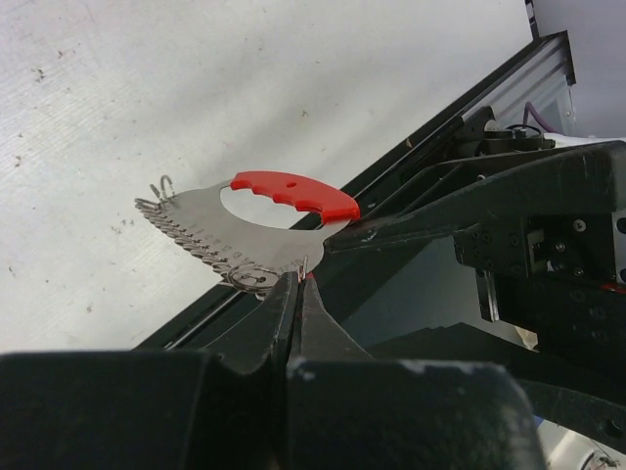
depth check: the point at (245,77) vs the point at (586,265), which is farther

That would be the point at (245,77).

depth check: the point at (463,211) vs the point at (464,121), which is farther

That would be the point at (464,121).

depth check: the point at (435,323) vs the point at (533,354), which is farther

That would be the point at (435,323).

